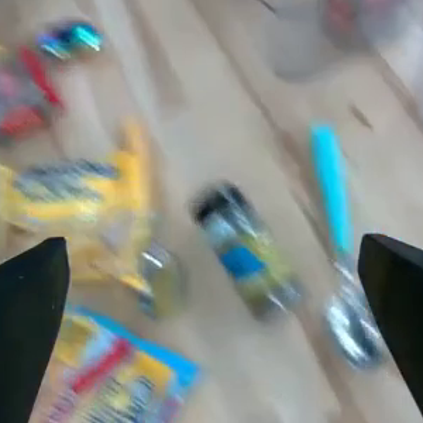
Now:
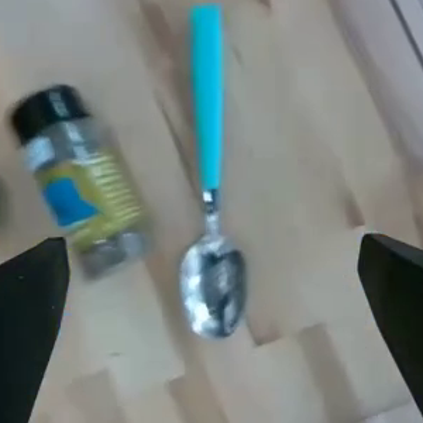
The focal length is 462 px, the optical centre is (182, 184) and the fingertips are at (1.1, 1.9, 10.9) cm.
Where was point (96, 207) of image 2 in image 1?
[264, 264]
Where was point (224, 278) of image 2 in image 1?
[364, 320]
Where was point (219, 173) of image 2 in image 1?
[348, 240]
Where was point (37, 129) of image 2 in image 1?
[215, 211]
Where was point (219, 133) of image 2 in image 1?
[344, 211]
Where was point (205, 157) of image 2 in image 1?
[334, 228]
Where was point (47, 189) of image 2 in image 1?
[226, 255]
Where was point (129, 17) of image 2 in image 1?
[266, 141]
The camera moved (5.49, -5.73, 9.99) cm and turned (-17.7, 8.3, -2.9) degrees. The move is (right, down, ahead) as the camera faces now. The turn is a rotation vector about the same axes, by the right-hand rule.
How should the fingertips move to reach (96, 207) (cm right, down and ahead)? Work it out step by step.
Same point in image 1: (264, 264)
Lens distortion: small
With the camera's turn undone = (264, 264) rotated by (17.7, -8.3, 2.9) degrees = (195, 122)
Parallax in x = 195 − 96 = 99 px
Pixels from centre = 195 − 182 = 13 px
Depth = (focal length × move right − pixels from centre × move ahead) / parallax = (462 × 5.49 − 13 × 9.99) / 99 = (2536.38 − 129.87) / 99 = 2406.51 / 99 = 24.3 cm
Right of the camera = (x − centre x) × depth / focal length = (96 − 182) × 24.3 / 462 = -4.5 cm
Down from the camera = (y − centre y) × depth / focal length = (207 − 184) × 24.3 / 462 = 1.2 cm
Offset = (right, down, depth) − fingertips = (-4.5, 1.2, 24.3) − (1.1, 1.9, 10.9) = (-5.6, -0.7, 13.4) cm
Would the fingertips close on that exact spot? no
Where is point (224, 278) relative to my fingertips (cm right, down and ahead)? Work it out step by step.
Same point in image 1: (364, 320)
Lens distortion: small
With the camera's turn undone = (364, 320) rotated by (17.7, -8.3, 2.9) degrees = (281, 177)
Parallax in y = 177 − 278 = -101 px
Pixels from centre = 177 − 184 = -7 px
Depth = (focal length × move down − pixels from centre × move ahead) / parallax = (462 × (-5.73) − (-7) × 9.99) / (-101) = (-2647.26 − (-69.93)) / (-101) = -2577.33 / (-101) = 25.5 cm
Right of the camera = (x − centre x) × depth / focal length = (224 − 182) × 25.5 / 462 = 2.3 cm
Down from the camera = (y − centre y) × depth / focal length = (278 − 184) × 25.5 / 462 = 5.2 cm
Offset = (right, down, depth) − fingertips = (2.3, 5.2, 25.5) − (1.1, 1.9, 10.9) = (1.2, 3.3, 14.6) cm
Would the fingertips close on that exact spot? no
